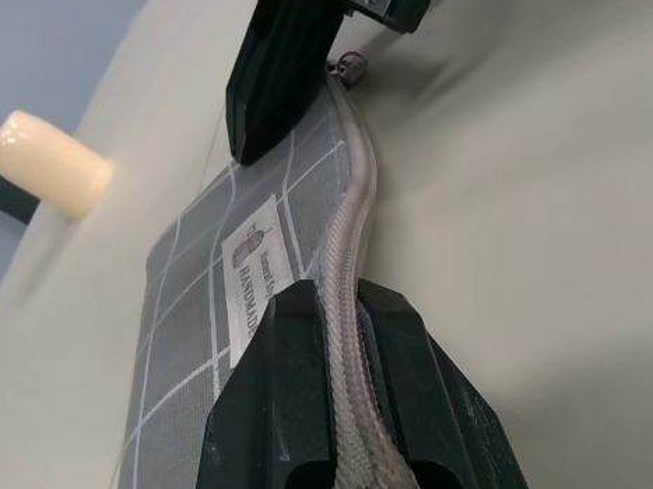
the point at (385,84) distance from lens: 21.3 cm
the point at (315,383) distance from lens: 6.7 cm
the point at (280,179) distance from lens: 19.6 cm
